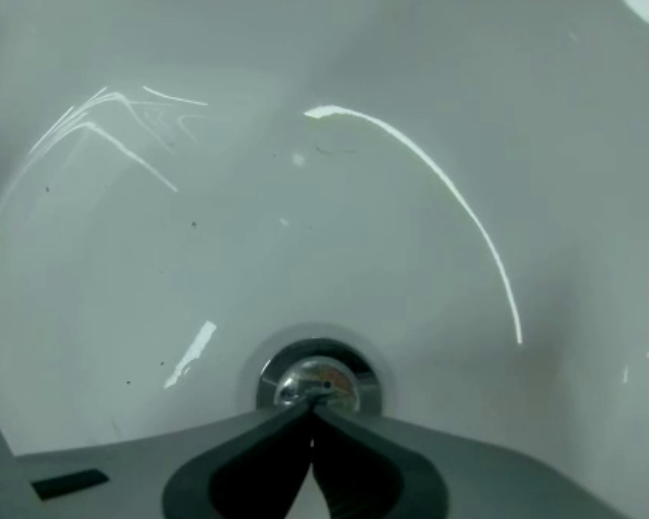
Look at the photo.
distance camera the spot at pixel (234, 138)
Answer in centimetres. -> 18cm.
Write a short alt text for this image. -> A gripper with dark fingers over the metal drain of a shiny white basin.
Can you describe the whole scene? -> A smooth, shiny white basin fills most of the view, with curved streaks of reflected light and a few small dark specks on its surface. A round metal drain fitting sits near the lower middle. The gripper's dark fingers and grey body reach in from the bottom edge, with the finger tips in front of the drain.
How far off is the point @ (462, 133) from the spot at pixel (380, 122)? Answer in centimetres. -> 6cm.
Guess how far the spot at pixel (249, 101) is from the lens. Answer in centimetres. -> 18cm.
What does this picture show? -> It shows the inside of a glossy white basin with a round metal drain, seen from a camera above a gripper.
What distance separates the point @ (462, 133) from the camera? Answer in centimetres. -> 15cm.
